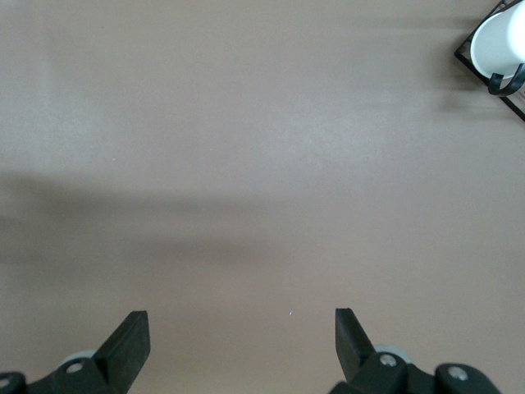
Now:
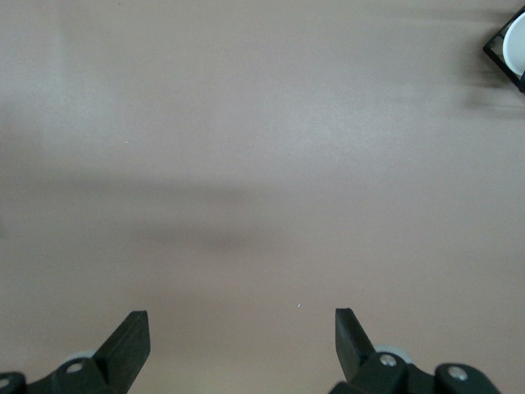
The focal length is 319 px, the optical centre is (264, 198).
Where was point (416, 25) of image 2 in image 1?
[388, 35]
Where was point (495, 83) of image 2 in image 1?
[468, 86]
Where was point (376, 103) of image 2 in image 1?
[355, 110]
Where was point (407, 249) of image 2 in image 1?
[394, 252]
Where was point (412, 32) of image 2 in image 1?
[385, 41]
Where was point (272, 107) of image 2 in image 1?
[254, 119]
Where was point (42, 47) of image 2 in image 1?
[29, 71]
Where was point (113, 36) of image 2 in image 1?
[98, 58]
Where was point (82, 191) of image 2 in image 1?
[72, 209]
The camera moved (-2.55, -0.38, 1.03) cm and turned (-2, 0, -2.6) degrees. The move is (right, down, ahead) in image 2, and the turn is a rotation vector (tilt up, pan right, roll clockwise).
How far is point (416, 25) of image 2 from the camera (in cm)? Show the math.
Same point in image 1: (388, 35)
Lens distortion: small
Without the rotation = (388, 35) rotated by (2, 0, 2.6) degrees = (398, 27)
Shift in x = 398 - 416 = -18 px
Pixels from centre = 398 - 264 = 134 px
Depth = (focal length * move right - pixels from centre * move ahead) / shift = (319 * (-2.55) - 134 * 1.03) / (-18) = (-813.45 - 138.02) / (-18) = -951.47 / (-18) = 52.9 cm
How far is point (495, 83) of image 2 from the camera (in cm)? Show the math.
Same point in image 1: (468, 86)
Lens distortion: small
Without the rotation = (468, 86) rotated by (2, 0, 2.6) degrees = (476, 83)
Shift in x = 476 - 495 = -19 px
Pixels from centre = 476 - 264 = 212 px
Depth = (focal length * move right - pixels from centre * move ahead) / shift = (319 * (-2.55) - 212 * 1.03) / (-19) = (-813.45 - 218.36) / (-19) = -1031.81 / (-19) = 54.3 cm
